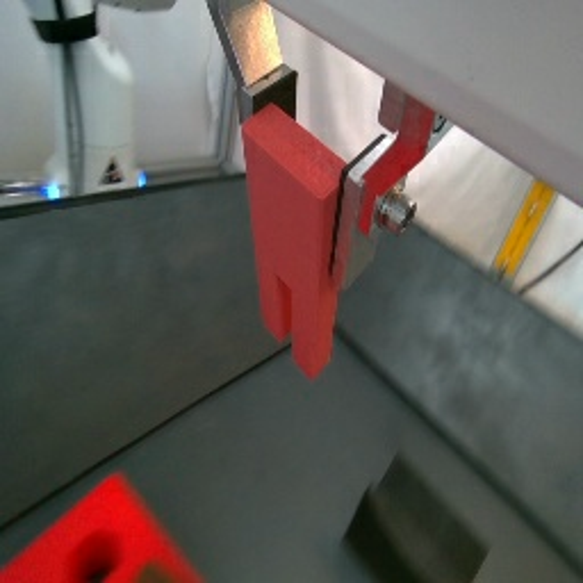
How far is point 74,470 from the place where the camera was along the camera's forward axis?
36.1 cm

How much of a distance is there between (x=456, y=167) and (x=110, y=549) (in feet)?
2.180

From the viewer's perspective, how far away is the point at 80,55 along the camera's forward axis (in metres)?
0.469

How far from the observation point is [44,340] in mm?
355

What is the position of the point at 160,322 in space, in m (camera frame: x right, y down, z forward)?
(-0.153, 0.026, 0.438)

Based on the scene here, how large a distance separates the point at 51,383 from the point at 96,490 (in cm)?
10.2

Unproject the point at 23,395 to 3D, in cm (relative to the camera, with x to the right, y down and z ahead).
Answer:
(-25.1, 7.3, 33.9)

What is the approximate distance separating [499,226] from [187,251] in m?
0.535

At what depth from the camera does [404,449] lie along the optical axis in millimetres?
501

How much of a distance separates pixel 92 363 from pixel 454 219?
2.033 ft

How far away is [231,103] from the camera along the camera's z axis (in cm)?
100.6

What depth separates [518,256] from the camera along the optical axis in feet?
1.942

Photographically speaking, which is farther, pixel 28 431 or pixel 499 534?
pixel 499 534

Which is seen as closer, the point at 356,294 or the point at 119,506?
the point at 119,506

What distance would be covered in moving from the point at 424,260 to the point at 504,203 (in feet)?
0.518

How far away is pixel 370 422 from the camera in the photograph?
0.518 meters

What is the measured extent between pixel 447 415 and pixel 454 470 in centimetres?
6.1

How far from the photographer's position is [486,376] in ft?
1.749

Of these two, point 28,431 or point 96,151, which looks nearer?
point 28,431

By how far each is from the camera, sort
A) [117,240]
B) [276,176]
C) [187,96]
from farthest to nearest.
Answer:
[187,96], [117,240], [276,176]

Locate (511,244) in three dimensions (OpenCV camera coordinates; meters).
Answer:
(0.382, -0.062, 0.596)

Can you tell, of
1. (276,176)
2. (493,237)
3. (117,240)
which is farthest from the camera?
(493,237)

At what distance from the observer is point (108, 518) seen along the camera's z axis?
30.2 cm
